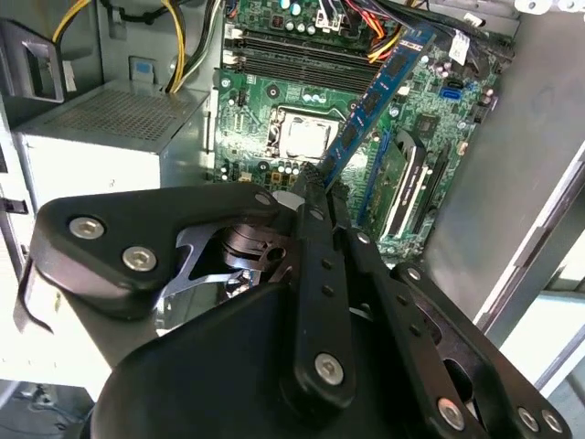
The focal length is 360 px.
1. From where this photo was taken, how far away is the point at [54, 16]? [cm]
24.9 centimeters
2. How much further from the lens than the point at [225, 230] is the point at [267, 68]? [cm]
20.1 centimeters
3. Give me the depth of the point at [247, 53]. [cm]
30.9 centimeters
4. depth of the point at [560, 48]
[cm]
25.3 centimeters
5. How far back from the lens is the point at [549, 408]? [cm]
8.4 centimeters
